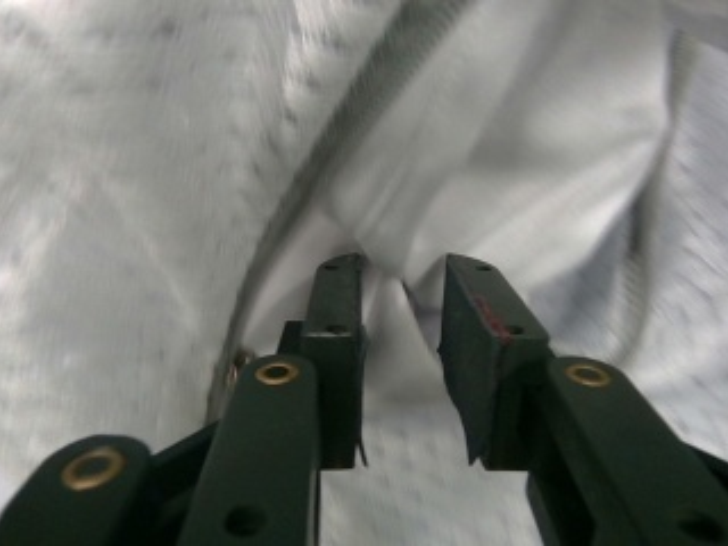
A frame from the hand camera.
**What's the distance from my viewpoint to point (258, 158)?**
The camera is 10.7 cm from point (258, 158).

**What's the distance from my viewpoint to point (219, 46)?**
The camera is 10.7 cm from point (219, 46).

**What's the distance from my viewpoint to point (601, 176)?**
The camera is 11.7 cm from point (601, 176).

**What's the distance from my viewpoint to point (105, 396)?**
The camera is 12.7 cm from point (105, 396).

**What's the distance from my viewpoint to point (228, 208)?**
The camera is 11.1 cm from point (228, 208).

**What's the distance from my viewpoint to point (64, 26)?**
The camera is 11.3 cm from point (64, 26).

